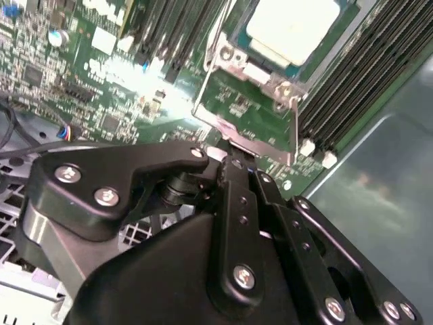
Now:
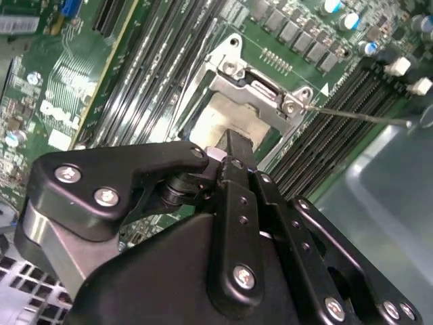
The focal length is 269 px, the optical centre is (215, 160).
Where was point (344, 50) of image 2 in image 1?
out of view
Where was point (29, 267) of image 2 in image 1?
hidden
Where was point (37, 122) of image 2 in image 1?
[80, 18]
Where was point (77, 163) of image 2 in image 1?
on the gripper
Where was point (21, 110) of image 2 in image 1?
[63, 4]
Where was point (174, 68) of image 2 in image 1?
out of view
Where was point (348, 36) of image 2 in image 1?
out of view
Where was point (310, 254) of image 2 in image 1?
on the gripper
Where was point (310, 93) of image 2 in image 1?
out of view
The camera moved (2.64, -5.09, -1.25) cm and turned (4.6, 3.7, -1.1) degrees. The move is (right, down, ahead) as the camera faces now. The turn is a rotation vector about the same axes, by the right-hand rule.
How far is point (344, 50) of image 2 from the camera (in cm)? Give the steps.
Match in image 1: out of view, so can't triangulate
Estimated depth ≈ 16.4 cm
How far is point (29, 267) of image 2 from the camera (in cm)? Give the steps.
Match in image 1: hidden, so can't triangulate
Estimated depth ≈ 23.8 cm
